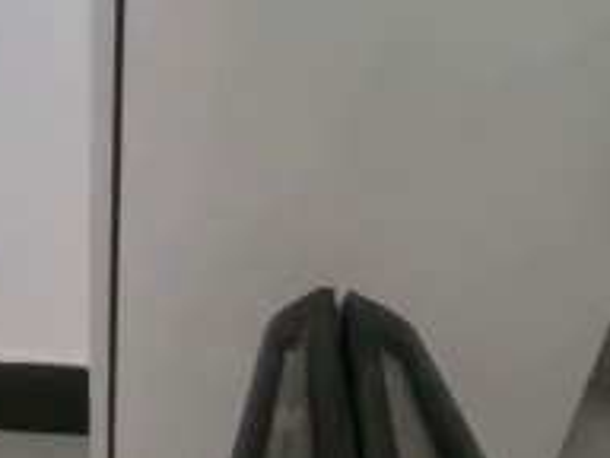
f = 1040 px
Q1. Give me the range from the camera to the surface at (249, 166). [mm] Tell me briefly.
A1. 398 millimeters from the camera.

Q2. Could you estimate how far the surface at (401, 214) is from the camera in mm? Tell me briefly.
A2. The depth is 420 millimeters.

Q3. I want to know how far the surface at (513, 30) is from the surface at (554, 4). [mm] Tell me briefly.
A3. The distance is about 16 millimeters.

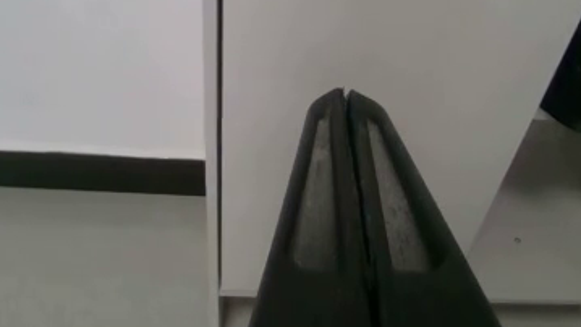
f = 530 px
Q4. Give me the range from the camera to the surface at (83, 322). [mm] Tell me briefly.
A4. 611 millimeters from the camera.

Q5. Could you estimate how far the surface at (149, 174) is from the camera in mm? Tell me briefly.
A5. The depth is 718 millimeters.

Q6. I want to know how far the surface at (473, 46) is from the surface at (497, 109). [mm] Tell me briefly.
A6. The distance is about 58 millimeters.

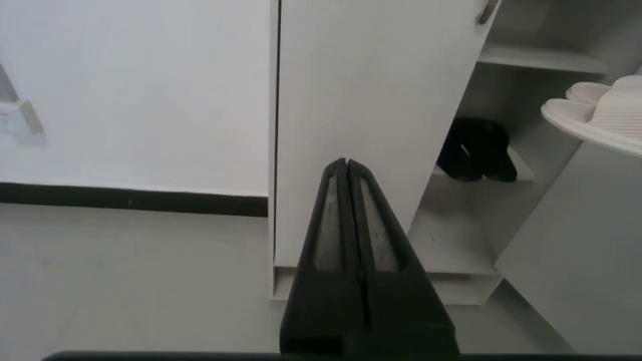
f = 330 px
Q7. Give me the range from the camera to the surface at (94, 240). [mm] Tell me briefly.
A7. 745 millimeters from the camera.

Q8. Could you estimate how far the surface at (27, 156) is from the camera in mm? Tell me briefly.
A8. The depth is 723 millimeters.

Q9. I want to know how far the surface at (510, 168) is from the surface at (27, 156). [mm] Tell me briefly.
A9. The distance is about 989 millimeters.

